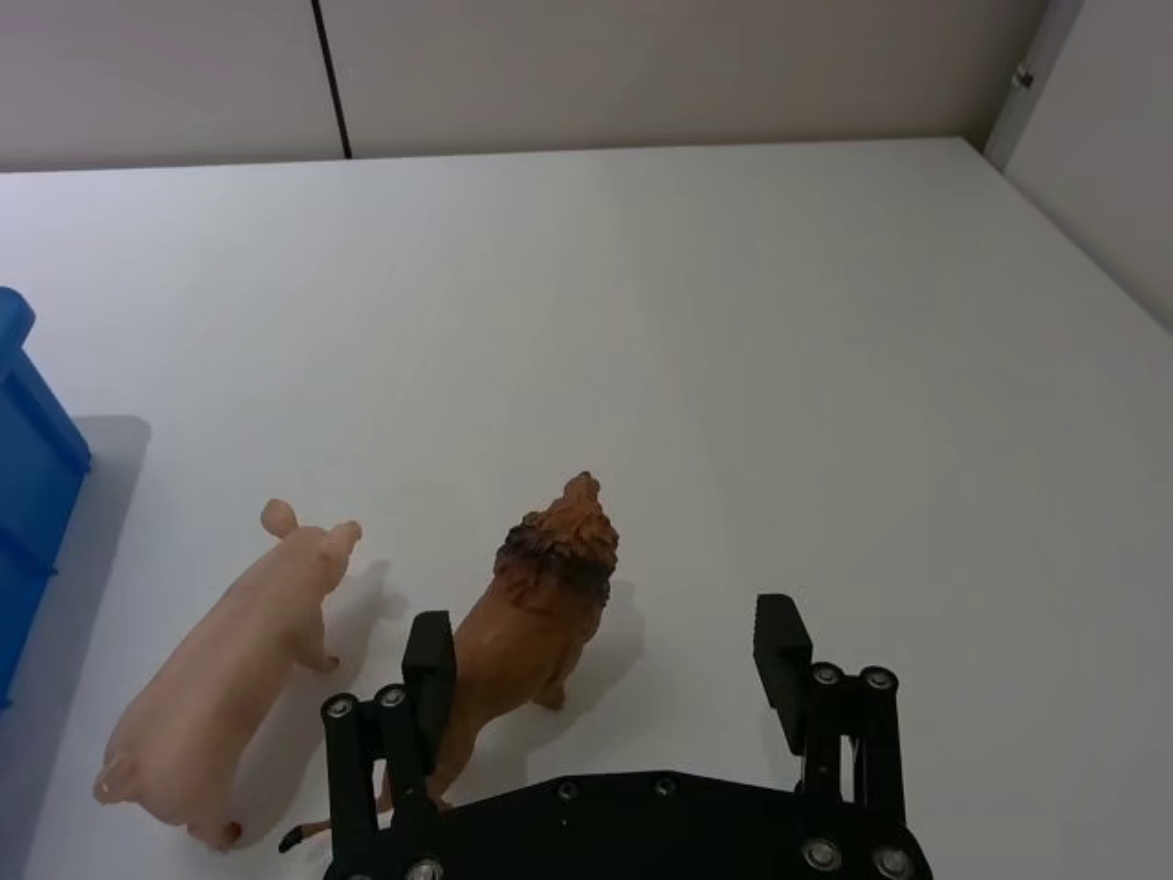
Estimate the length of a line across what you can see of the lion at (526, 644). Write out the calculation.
True span ≈ 3.4 cm
Edge pixels: (466, 618), (575, 666)
Span in pixels = √((575 − 466)² + (666 − 618)²) = 119 px
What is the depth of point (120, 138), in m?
0.438
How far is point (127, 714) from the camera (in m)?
0.174
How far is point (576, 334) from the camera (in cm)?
35.5
